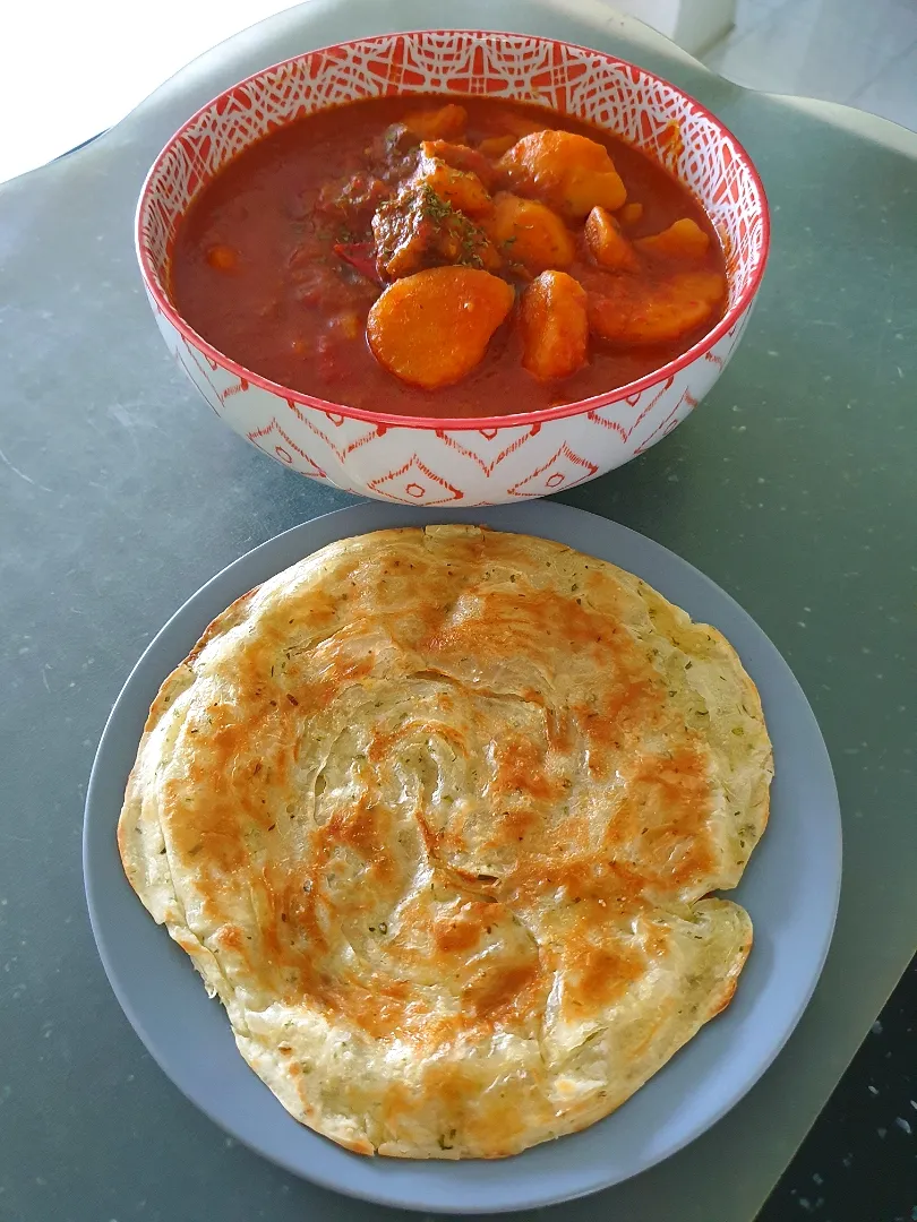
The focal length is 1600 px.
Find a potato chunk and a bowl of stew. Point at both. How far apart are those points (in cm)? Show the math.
Potato chunk: pixel (437, 324), depth ~ 42.0 cm
Bowl of stew: pixel (450, 260), depth ~ 43.0 cm
Difference in the image plane ~ 1.9 cm
Depth difference = 43.0 - 42.0 = 1.0 cm
Distance = sqrt(difference in the image plane**2 + depth difference**2) = sqrt(1.9**2 + 1.0**2) = 2.1 cm
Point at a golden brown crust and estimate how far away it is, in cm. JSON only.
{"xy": [452, 834], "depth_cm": 39.9}
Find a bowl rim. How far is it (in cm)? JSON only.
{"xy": [453, 423], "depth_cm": 38.8}
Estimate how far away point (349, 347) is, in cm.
43.0
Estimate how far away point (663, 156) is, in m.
0.474
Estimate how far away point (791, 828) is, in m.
0.393
